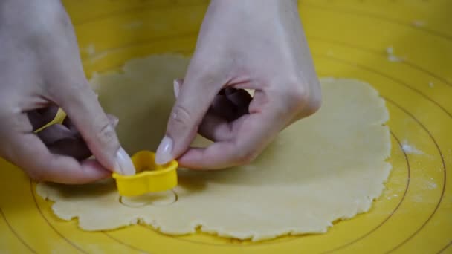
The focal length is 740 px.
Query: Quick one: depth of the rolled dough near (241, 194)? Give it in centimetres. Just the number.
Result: 55.1
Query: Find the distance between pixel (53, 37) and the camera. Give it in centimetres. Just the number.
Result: 49.2
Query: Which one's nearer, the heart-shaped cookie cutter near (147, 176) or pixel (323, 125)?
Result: heart-shaped cookie cutter near (147, 176)
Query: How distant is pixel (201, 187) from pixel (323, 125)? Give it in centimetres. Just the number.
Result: 13.0
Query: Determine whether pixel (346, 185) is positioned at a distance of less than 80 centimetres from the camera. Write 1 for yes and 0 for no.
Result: 1
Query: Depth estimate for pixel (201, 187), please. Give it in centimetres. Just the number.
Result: 56.1
